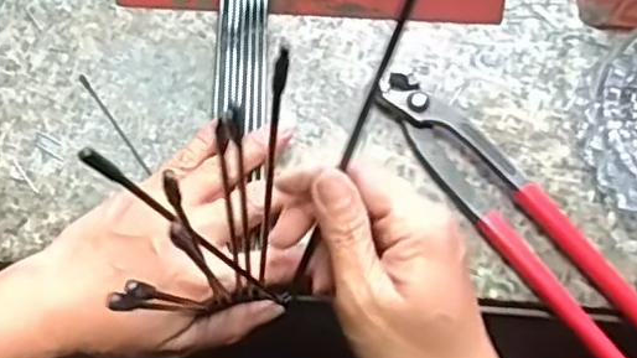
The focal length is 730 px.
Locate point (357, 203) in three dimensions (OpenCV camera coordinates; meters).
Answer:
(0.015, 0.010, 0.307)

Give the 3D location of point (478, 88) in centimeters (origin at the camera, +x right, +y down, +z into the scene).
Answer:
(9.0, -5.3, 43.4)

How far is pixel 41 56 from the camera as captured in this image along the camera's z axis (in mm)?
416

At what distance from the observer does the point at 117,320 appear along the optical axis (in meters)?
0.342

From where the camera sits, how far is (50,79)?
412mm

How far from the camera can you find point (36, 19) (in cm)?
42.5

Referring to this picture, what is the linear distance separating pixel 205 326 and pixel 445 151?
165 mm

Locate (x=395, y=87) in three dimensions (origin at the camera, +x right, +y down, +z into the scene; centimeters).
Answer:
(4.1, -5.1, 41.1)

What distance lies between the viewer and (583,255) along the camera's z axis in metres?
0.399

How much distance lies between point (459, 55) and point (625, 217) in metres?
0.126

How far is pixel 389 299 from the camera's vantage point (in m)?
0.298

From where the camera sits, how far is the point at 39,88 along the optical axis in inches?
16.13

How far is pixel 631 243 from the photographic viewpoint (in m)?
0.409

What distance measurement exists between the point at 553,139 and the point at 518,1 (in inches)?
3.59

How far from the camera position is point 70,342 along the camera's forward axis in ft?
1.104
